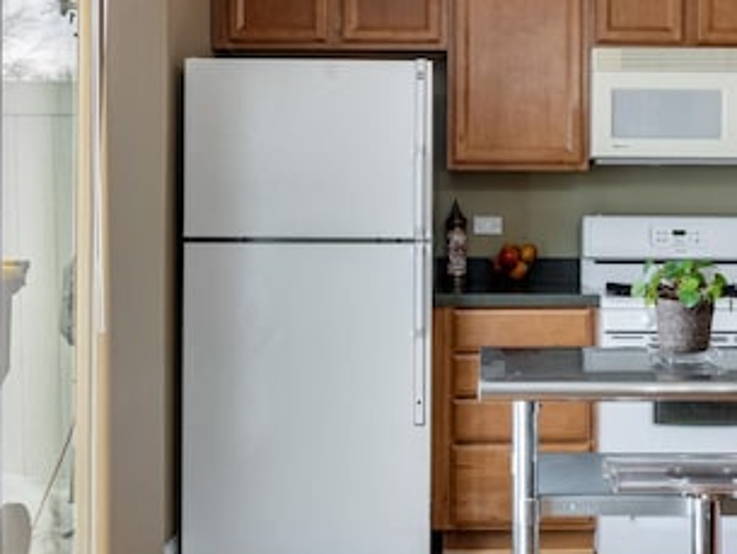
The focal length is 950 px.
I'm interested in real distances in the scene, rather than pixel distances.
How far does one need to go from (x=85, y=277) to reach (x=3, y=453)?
432 millimetres

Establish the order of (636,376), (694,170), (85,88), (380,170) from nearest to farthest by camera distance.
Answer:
(636,376)
(85,88)
(380,170)
(694,170)

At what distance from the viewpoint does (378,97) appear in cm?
312

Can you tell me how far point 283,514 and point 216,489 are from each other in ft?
0.76

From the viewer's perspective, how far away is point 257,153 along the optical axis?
10.4 ft

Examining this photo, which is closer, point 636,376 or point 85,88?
point 636,376

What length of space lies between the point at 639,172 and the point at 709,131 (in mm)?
420

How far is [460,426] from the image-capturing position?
3.38 m

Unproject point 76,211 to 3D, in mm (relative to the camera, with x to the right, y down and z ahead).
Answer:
(-712, -166, 2457)

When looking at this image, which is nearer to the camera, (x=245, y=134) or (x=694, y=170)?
(x=245, y=134)

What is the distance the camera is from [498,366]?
212cm

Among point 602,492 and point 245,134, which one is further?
point 245,134

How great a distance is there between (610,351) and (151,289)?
128 cm

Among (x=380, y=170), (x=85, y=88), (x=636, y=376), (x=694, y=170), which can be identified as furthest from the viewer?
(x=694, y=170)

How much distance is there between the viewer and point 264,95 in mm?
3138

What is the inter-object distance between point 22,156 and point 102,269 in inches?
12.7

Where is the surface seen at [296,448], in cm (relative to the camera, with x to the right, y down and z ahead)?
(-23, 55, 322)

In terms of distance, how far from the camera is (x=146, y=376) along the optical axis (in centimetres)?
276

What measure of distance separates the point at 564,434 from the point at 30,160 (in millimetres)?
1967

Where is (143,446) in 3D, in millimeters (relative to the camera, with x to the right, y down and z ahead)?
(-604, 457, 2753)

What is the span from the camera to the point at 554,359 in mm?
2218

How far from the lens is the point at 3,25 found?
216 cm

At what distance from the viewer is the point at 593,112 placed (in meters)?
3.43
